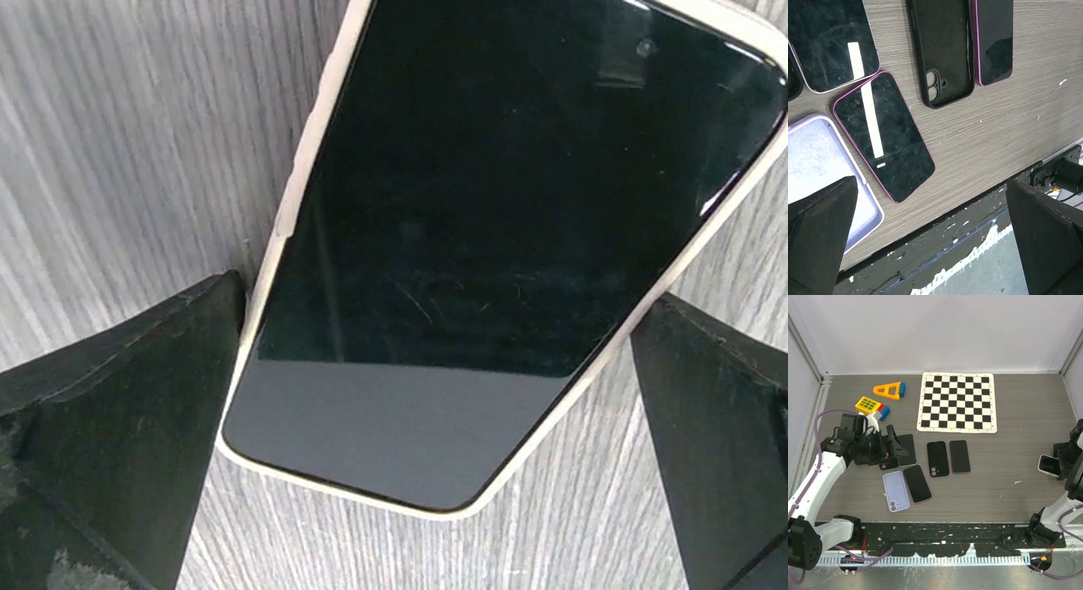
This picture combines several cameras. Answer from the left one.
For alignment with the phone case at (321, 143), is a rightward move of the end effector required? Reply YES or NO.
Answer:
NO.
